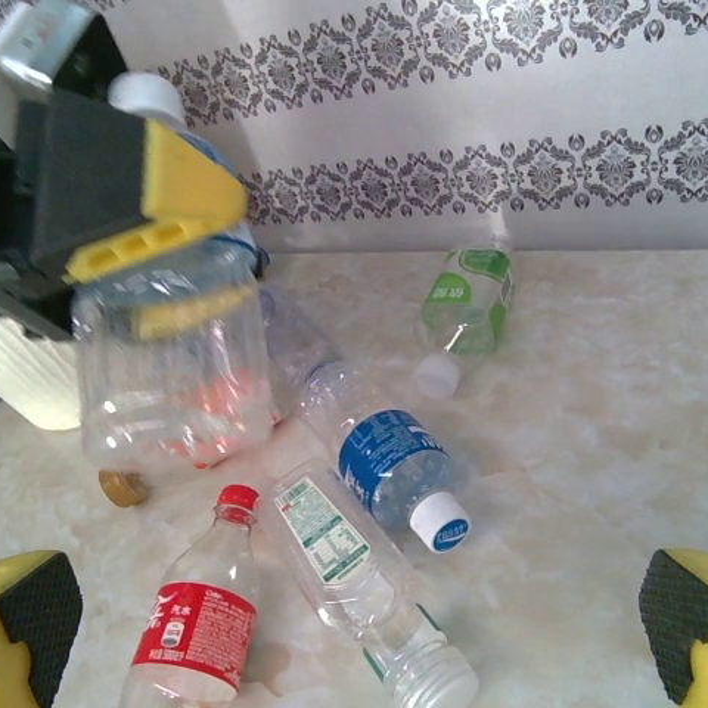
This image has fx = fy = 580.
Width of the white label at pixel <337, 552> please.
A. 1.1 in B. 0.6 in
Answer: A
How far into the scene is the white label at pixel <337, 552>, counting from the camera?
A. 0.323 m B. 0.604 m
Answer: A
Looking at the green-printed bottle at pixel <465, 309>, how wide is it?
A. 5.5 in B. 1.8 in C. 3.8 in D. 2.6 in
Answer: D
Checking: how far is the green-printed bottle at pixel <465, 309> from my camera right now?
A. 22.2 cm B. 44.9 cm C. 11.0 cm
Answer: B
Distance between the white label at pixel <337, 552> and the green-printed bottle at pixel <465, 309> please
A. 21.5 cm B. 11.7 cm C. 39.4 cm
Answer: A
